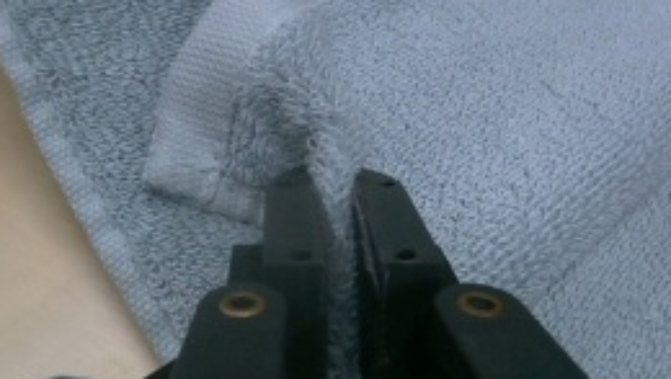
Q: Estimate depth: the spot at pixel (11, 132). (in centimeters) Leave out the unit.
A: 11.4
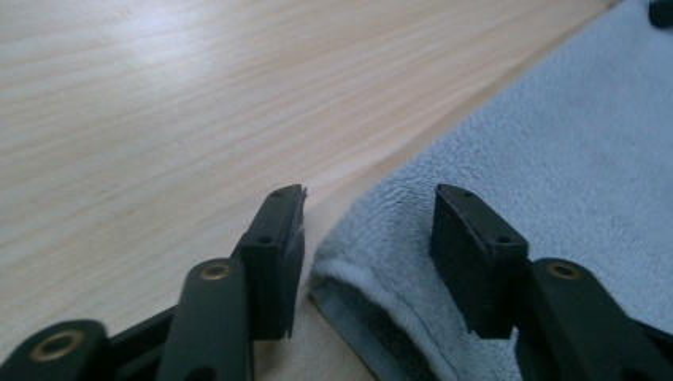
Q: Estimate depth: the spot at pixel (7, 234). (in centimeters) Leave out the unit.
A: 9.9
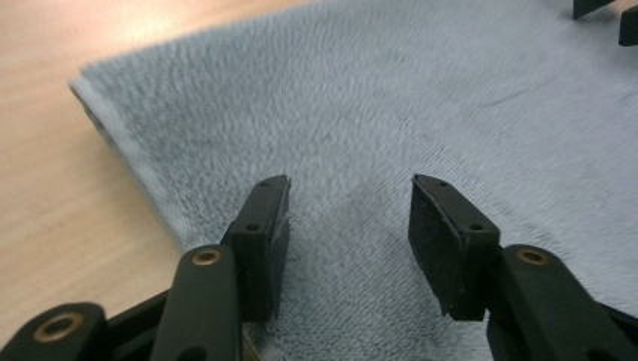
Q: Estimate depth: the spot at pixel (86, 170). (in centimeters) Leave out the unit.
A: 12.4
